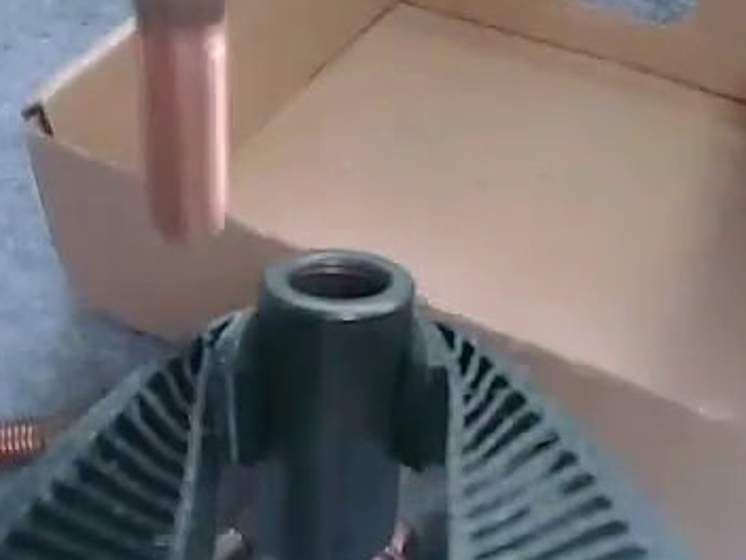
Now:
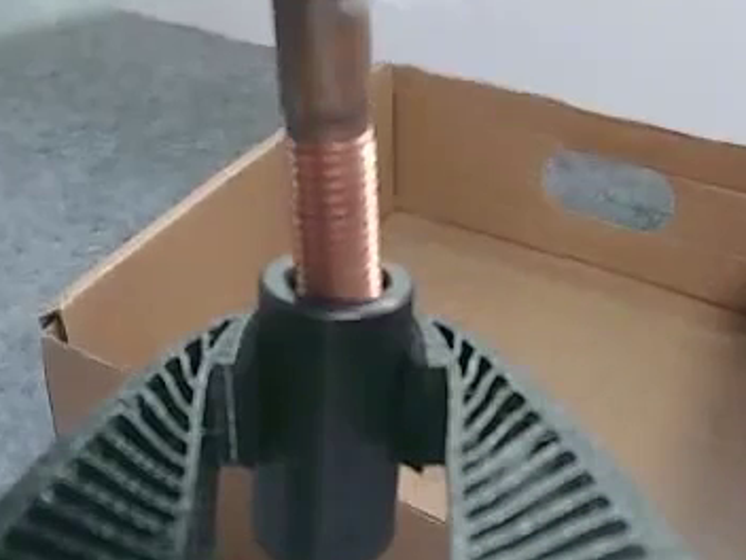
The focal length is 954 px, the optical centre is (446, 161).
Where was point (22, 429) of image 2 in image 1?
[19, 228]
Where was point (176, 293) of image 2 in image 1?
hidden
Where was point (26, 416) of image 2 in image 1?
[23, 214]
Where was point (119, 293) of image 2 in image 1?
[105, 86]
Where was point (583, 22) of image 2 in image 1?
out of view
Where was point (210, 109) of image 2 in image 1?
out of view
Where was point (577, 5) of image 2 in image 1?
out of view
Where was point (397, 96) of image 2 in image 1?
out of view
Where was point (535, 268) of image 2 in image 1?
[546, 65]
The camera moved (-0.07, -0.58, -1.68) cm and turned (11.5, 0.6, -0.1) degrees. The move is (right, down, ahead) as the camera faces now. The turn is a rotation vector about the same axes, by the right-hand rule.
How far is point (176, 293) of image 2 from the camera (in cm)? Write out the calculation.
Match in image 1: hidden, so can't triangulate
Depth ~ 27.4 cm
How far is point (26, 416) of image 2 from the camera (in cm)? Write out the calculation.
Match in image 1: (23, 214)
Lens distortion: small
Corrected for the turn = (23, 214) rotated by (-11.5, -0.6, 0.1) degrees = (-3, 411)
Parallax in x = -3 - 26 = -29 px
Pixels from centre = -3 - 446 = -449 px
Depth = (focal length * move right - pixels from centre * move ahead) / parallax = (954 * (-0.07) - (-449) * (-1.68)) / (-29) = (-66.78 - 754.32) / (-29) = -821.1 / (-29) = 28.3 cm
